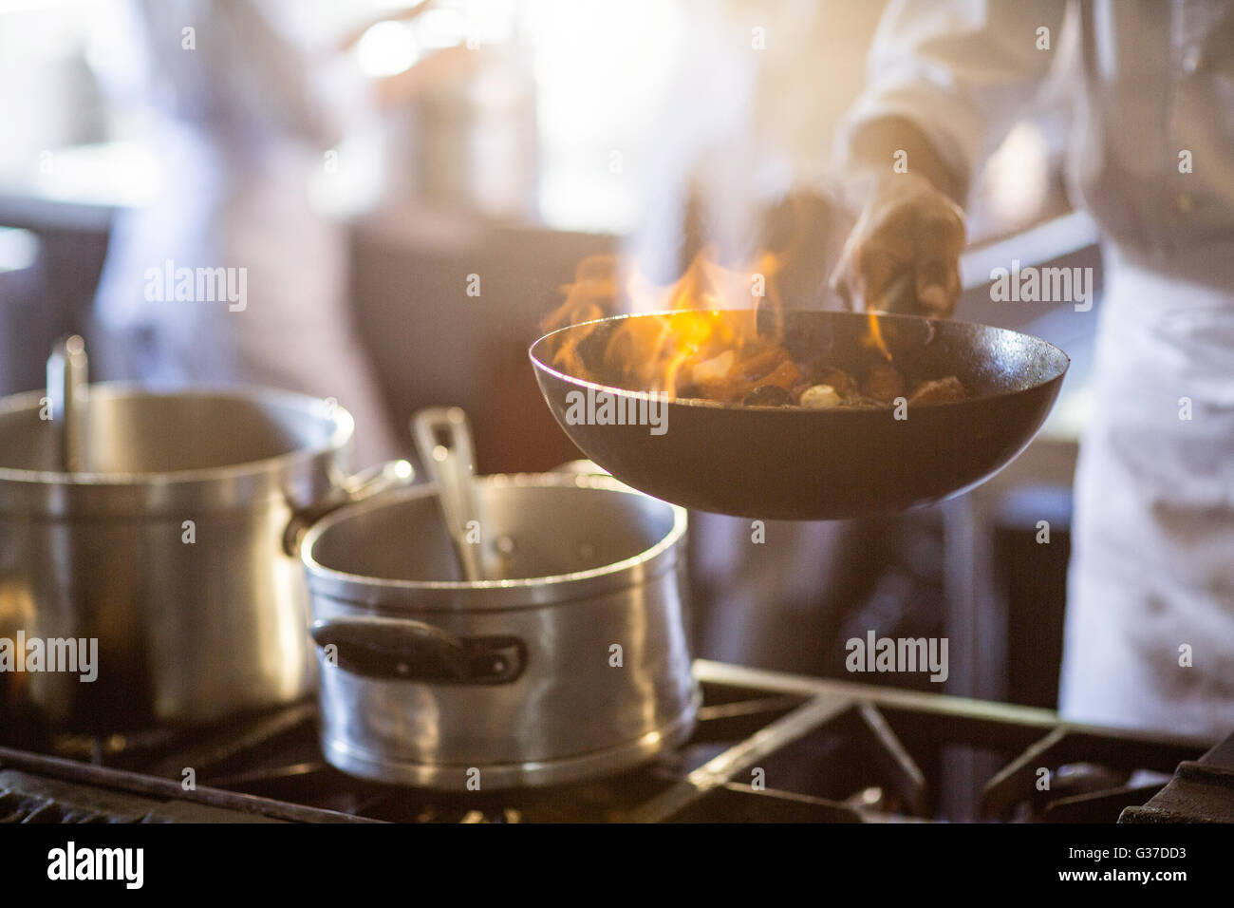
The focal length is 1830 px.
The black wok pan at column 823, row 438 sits 40.1 in from the camera.
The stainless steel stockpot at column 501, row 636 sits 44.6 in from the camera.
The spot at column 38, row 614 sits 51.8 in from the camera.
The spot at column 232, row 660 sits 52.5 in from the camera.
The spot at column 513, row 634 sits 44.7 in from the camera.
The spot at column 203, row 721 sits 52.5 in from the camera.
